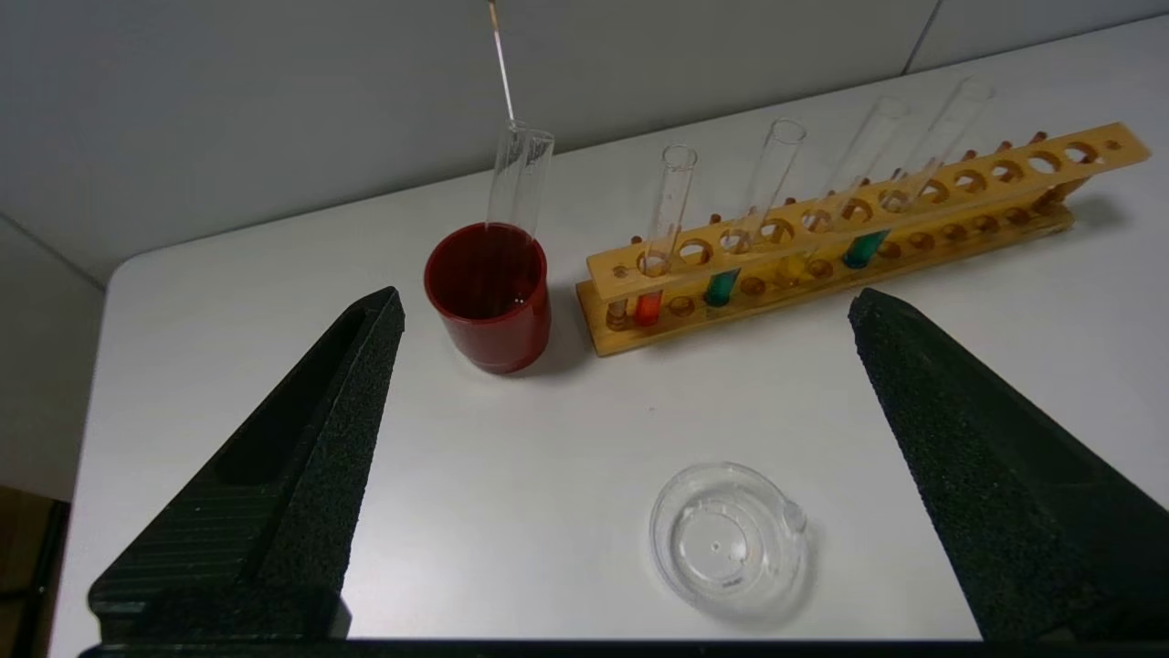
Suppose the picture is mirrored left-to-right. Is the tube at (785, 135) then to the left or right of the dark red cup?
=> left
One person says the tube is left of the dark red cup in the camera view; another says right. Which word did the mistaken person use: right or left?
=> left
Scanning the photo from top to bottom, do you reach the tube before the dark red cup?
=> yes
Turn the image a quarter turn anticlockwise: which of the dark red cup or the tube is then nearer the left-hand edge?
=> the tube
